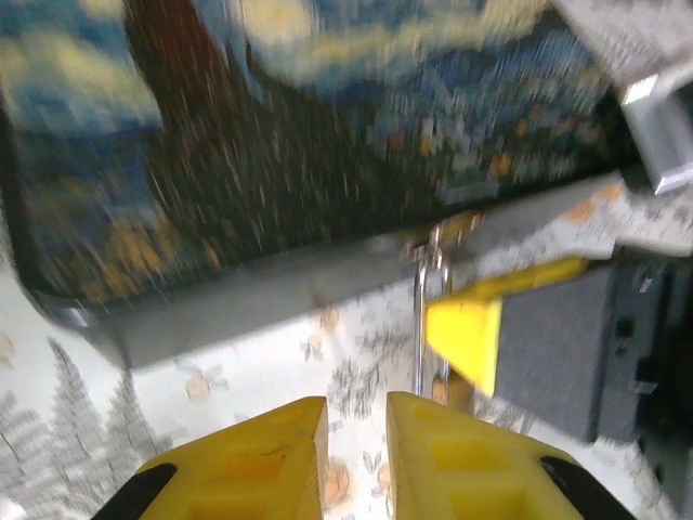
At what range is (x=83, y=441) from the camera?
0.152 m

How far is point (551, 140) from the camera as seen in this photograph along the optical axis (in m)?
0.166

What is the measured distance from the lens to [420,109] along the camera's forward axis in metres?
0.149

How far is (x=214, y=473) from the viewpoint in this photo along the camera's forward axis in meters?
0.063

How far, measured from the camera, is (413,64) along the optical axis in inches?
6.23

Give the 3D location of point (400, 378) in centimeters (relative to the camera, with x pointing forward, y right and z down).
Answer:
(19.8, 2.3, 5.5)

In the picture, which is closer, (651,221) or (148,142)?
(148,142)

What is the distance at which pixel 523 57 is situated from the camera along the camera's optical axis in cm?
18.2

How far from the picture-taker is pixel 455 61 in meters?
0.166

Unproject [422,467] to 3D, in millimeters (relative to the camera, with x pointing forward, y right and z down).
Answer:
(62, 11, 31)

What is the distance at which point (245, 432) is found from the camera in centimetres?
7.4

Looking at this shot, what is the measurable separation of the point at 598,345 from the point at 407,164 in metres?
0.083

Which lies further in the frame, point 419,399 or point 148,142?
point 148,142

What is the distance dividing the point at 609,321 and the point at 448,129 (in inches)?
3.24

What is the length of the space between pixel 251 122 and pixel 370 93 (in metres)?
0.044

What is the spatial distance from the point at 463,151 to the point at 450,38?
57mm

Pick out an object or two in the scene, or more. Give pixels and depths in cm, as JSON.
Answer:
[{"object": "tiny brass padlock", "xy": [446, 388], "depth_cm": 18.0}]

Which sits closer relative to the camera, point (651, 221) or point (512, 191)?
point (512, 191)
